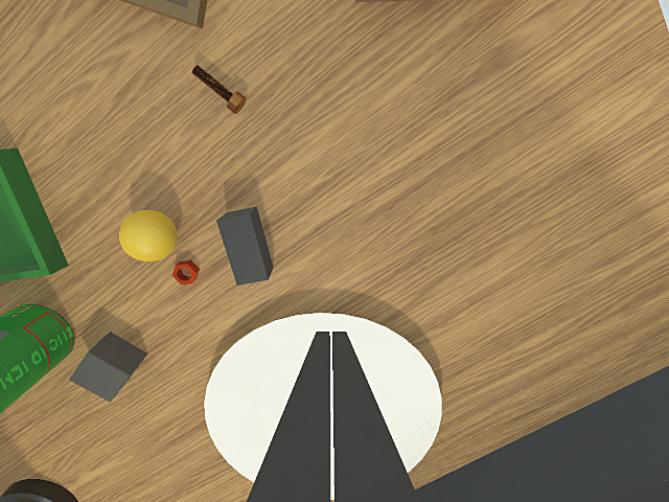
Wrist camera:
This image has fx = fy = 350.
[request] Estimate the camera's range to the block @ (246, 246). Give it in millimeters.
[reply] 284 millimetres.
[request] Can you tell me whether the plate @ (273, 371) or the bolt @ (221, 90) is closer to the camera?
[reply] The bolt.
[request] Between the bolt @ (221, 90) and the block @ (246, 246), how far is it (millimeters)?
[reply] 120 millimetres.
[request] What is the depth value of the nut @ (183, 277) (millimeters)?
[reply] 318 millimetres.
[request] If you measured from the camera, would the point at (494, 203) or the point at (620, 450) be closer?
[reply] The point at (494, 203).
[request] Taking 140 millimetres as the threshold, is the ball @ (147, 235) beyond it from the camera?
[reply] Yes.
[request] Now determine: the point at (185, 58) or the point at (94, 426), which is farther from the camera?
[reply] The point at (94, 426).
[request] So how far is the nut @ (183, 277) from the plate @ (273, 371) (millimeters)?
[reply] 131 millimetres.
